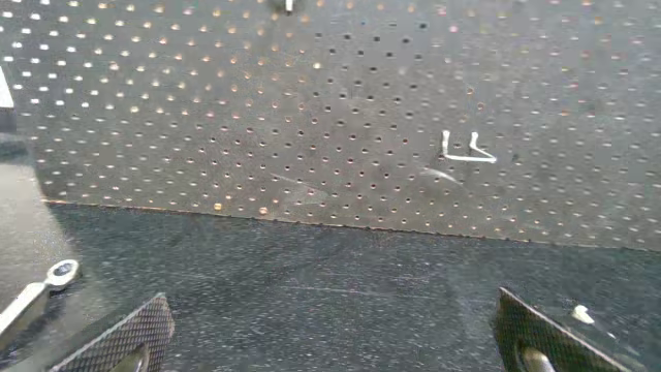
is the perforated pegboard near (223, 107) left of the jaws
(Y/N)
Y
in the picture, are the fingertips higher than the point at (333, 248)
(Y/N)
N
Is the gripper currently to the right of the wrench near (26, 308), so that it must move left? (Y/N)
Y
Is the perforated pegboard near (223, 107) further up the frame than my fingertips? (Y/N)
Y
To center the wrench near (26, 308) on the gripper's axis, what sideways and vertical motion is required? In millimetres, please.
left by 237; down by 124
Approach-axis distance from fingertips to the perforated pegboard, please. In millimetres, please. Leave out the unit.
251
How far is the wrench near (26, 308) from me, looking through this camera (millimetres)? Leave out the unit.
256
